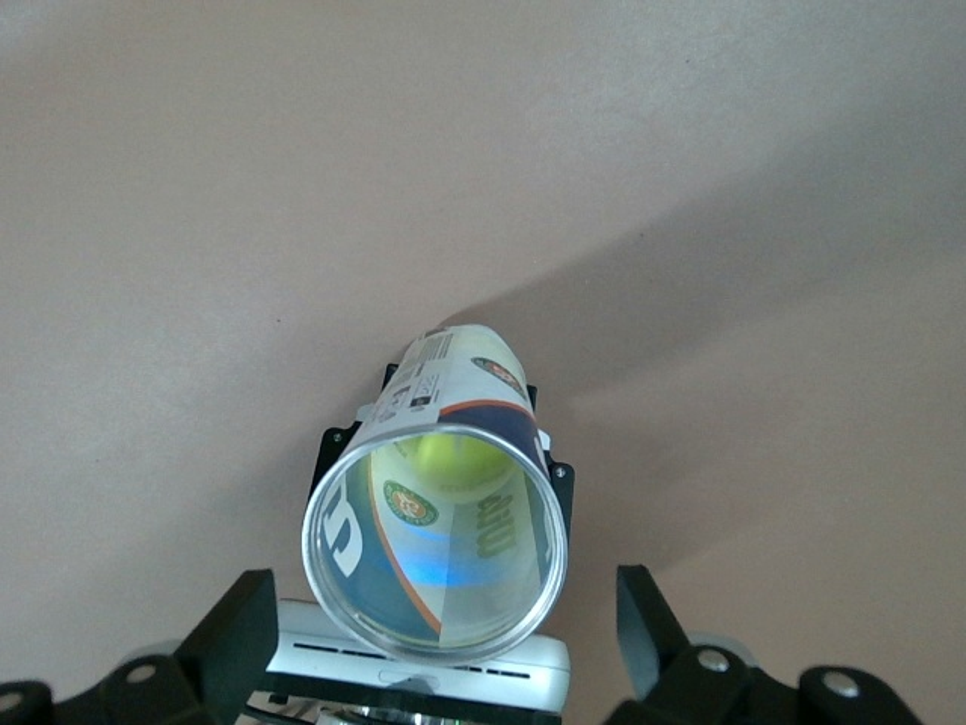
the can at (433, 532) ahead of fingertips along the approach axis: 4.8 centimetres
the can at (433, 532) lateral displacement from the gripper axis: left by 0.8 centimetres
